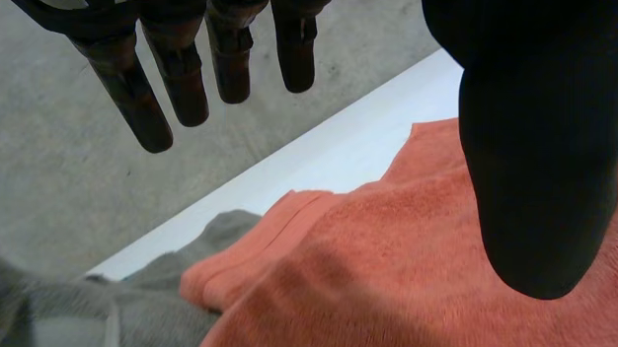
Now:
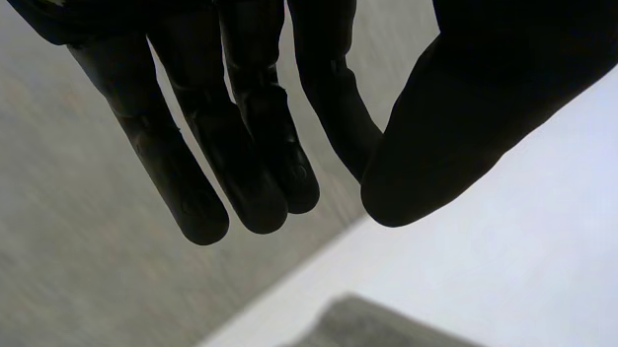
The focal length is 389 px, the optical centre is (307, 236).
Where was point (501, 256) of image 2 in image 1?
[363, 175]
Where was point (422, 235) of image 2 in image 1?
[312, 162]
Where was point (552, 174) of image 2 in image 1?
[428, 113]
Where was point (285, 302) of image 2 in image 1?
[185, 221]
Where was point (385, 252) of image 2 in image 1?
[279, 177]
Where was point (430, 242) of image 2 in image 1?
[317, 168]
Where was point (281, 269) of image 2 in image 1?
[188, 194]
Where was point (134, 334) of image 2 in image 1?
[31, 245]
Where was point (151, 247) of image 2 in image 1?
[49, 158]
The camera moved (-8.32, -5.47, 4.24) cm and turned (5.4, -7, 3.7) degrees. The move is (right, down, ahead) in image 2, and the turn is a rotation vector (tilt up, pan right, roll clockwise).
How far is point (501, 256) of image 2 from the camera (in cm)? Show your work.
In image 1: (363, 175)
Lens distortion: small
Corrected for the turn = (363, 175) rotated by (-5.4, 7, -3.7) degrees = (409, 206)
Shift in x = 409 - 501 = -92 px
Pixels from centre = 409 - 307 = 102 px
Depth = (focal length × move right - pixels from centre × move ahead) / shift = (389 × (-8.32) - 102 × 4.24) / (-92) = (-3236.48 - 432.48) / (-92) = -3668.96 / (-92) = 39.9 cm
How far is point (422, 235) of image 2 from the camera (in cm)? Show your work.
In image 1: (312, 162)
Lens distortion: small
Corrected for the turn = (312, 162) rotated by (-5.4, 7, -3.7) degrees = (356, 197)
Shift in x = 356 - 422 = -66 px
Pixels from centre = 356 - 307 = 49 px
Depth = (focal length × move right - pixels from centre × move ahead) / shift = (389 × (-8.32) - 49 × 4.24) / (-66) = (-3236.48 - 207.76) / (-66) = -3444.24 / (-66) = 52.2 cm
